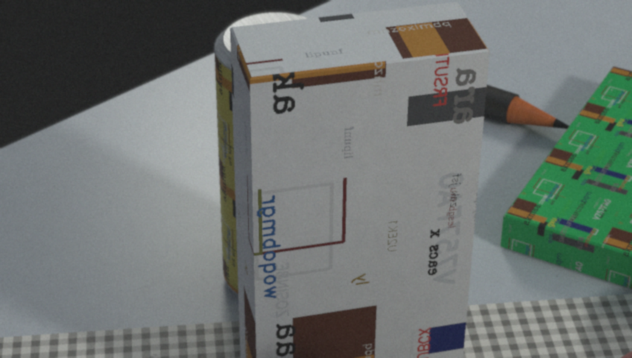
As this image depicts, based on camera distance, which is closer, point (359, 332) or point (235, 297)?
point (359, 332)

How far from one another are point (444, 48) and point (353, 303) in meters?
0.120

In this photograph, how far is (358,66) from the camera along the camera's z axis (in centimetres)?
54.0

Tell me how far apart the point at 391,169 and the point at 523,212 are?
172 millimetres

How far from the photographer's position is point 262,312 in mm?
597

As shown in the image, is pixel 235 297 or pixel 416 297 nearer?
pixel 416 297

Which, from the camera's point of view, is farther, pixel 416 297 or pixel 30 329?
pixel 30 329

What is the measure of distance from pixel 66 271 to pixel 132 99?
0.157m

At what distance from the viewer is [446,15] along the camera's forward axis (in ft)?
1.872

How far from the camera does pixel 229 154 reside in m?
0.654

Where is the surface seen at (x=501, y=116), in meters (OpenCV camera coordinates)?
(0.104, -0.035, 0.819)

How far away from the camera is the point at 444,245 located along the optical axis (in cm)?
60.0

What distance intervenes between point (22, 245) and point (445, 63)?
0.281 m

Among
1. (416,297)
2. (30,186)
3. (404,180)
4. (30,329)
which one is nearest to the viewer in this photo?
(404,180)

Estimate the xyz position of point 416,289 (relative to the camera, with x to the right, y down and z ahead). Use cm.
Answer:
(4.2, 4.6, 61.0)

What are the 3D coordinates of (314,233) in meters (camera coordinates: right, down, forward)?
(-0.001, 0.021, 0.580)

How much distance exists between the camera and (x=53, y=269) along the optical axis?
0.720 m

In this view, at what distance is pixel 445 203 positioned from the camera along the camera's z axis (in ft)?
1.927

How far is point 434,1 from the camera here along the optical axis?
37.20 inches

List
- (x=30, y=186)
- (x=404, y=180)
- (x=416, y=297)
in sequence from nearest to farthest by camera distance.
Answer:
(x=404, y=180) → (x=416, y=297) → (x=30, y=186)

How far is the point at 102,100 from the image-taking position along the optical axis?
6.568ft

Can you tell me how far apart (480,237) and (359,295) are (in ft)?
0.506
